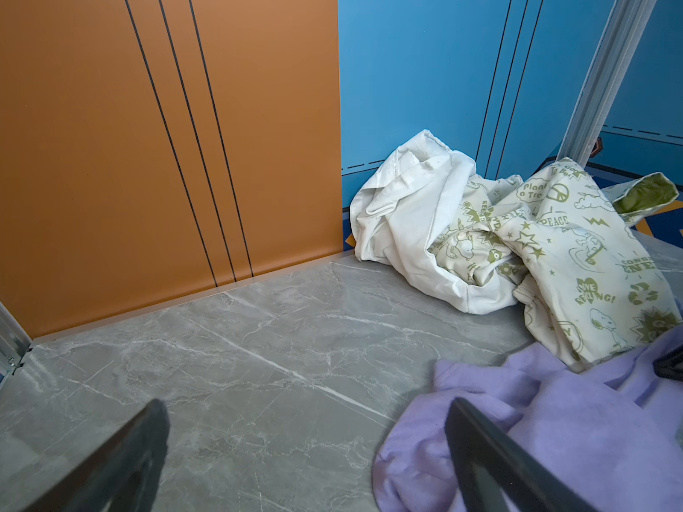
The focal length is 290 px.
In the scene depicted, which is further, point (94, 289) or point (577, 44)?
point (577, 44)

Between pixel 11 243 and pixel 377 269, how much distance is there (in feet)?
1.91

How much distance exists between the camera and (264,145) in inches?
18.06

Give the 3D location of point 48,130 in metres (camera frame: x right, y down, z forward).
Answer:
(-0.386, -0.155, 0.333)

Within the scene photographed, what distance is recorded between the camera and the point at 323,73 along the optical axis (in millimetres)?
446

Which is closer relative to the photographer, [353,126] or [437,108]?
[353,126]

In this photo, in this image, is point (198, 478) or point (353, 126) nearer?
point (198, 478)

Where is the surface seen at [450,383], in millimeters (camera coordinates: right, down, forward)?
(126, 140, 358)

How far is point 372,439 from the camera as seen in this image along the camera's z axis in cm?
32.1

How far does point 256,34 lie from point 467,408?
0.47m

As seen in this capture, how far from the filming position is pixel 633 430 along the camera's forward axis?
10.49 inches

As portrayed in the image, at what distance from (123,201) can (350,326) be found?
39.5cm

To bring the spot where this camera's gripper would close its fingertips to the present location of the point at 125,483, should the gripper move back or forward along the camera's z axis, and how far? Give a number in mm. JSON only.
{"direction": "back", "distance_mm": 27}

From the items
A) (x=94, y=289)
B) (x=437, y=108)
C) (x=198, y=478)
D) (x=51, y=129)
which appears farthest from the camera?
(x=437, y=108)

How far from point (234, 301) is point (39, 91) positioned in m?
0.37

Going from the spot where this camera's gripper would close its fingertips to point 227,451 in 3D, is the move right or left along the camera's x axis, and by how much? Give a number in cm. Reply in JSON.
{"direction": "left", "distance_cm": 11.5}

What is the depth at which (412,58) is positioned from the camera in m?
0.49

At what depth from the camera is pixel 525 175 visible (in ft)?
2.49

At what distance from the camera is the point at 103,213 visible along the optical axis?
1.328ft

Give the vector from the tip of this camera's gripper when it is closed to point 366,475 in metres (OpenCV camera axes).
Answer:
(0.035, 0.156, 0.200)

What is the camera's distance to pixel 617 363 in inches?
13.64

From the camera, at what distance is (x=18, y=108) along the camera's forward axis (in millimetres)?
311

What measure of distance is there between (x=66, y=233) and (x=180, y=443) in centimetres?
34.5

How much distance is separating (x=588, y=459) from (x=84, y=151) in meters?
0.63

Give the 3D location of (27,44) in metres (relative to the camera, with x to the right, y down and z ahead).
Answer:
(-0.366, -0.232, 0.290)

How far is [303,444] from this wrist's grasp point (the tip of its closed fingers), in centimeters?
26.4

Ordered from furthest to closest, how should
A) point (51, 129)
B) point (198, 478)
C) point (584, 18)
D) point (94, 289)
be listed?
1. point (584, 18)
2. point (94, 289)
3. point (51, 129)
4. point (198, 478)
